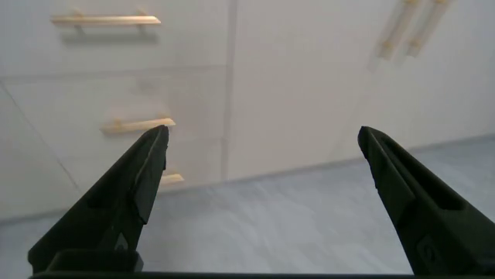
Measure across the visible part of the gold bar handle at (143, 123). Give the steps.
Actual size ≈ 16.5 cm
Endpoints: (100, 128), (173, 121)
Apparent size = √((173 − 100)² + (128 − 121)²) = 73 px
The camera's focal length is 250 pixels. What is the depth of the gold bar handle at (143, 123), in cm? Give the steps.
Depth = focal length × actual size ÷ apparent size = 250 × 16.5 ÷ 73 = 56.5 cm
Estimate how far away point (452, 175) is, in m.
1.110
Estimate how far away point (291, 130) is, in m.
0.824
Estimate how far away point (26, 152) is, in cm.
57.7
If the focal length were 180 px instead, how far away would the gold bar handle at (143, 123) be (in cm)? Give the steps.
Depth = focal length × actual size ÷ apparent size = 180 × 16.5 ÷ 73 = 40.7 cm
